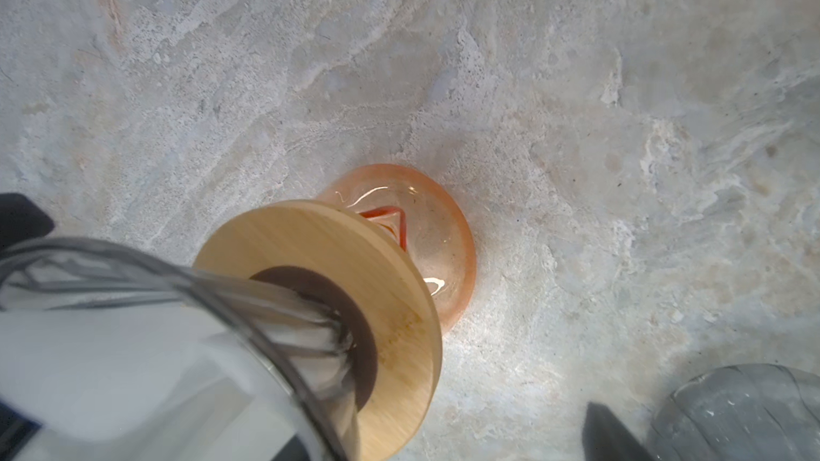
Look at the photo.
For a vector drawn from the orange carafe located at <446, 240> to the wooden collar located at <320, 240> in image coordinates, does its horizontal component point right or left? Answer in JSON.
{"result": "left"}
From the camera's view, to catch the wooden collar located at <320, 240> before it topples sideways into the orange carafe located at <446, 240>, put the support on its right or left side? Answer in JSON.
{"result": "right"}
